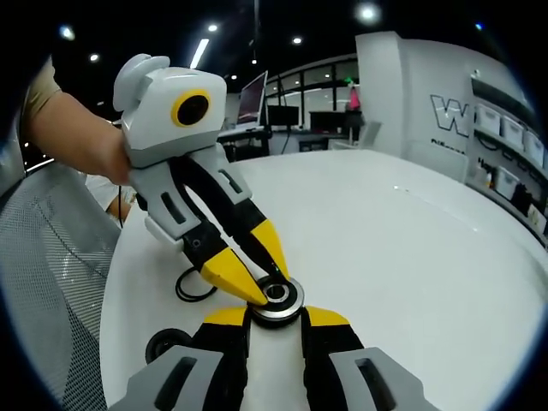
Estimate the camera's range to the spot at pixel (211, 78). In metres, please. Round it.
0.08 metres

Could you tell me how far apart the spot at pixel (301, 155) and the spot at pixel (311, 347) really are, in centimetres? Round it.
68 centimetres

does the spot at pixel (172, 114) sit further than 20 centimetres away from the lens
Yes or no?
No

